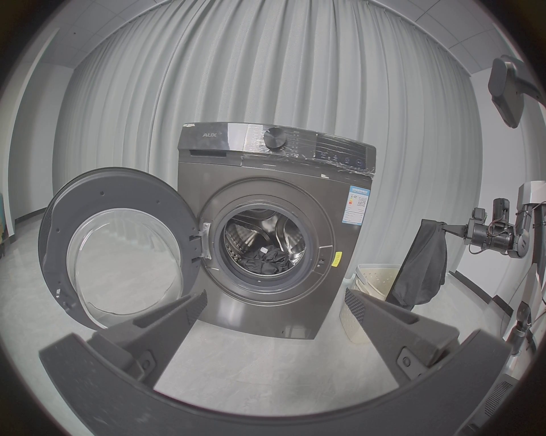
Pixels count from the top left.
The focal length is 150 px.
Operator: Could you estimate how far the spot at pixel (181,184) is from the camera?
(A) 0.833 m
(B) 0.416 m
Robot: (B) 0.416 m
Operator: How long would a straight line from the spot at pixel (199,345) to the spot at pixel (233,119) be?
(A) 0.625 m
(B) 1.225 m
Robot: (B) 1.225 m
Operator: nearer the camera? the spot at pixel (347,127) or the spot at pixel (378,220)
(A) the spot at pixel (347,127)
(B) the spot at pixel (378,220)
Robot: (A) the spot at pixel (347,127)
Operator: When you look at this picture and think about how far things are from the camera, which would you say is nearer, the spot at pixel (233,119) or the spot at pixel (326,259)?
(A) the spot at pixel (233,119)
(B) the spot at pixel (326,259)
Robot: (B) the spot at pixel (326,259)
